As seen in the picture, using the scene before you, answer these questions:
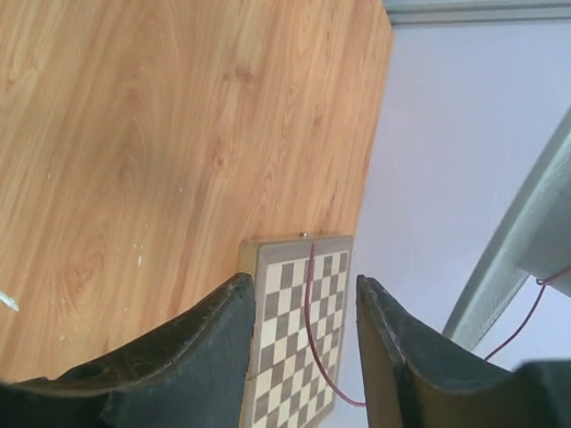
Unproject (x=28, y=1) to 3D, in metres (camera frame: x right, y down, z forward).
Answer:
(-0.141, -0.118, 0.272)

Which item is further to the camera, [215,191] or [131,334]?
[215,191]

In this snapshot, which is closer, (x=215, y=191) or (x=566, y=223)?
(x=566, y=223)

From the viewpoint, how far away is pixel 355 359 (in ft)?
2.491

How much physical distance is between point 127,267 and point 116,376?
0.300 m

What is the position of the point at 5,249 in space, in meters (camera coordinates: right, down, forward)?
(-0.158, 0.021, 0.276)

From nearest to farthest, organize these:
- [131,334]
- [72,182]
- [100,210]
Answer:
[72,182] → [100,210] → [131,334]

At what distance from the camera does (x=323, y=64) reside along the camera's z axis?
617 millimetres

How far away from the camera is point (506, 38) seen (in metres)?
0.788

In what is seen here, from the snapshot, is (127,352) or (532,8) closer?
(127,352)

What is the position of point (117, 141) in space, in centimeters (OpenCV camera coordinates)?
(-11.6, -5.1, 33.7)

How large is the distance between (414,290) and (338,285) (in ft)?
0.479

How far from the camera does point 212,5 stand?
41.0 centimetres

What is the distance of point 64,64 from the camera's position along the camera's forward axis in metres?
0.295

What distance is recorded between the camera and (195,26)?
0.395 m

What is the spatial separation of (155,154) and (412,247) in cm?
51.7

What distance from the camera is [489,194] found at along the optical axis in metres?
0.737

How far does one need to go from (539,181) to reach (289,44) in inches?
18.53

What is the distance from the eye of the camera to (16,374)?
28.9cm

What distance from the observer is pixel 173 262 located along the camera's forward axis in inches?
15.87

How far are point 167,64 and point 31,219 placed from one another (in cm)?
15.7

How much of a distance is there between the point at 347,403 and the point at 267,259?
38.5 cm

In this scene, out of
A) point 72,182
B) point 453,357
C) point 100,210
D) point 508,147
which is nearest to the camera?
point 453,357
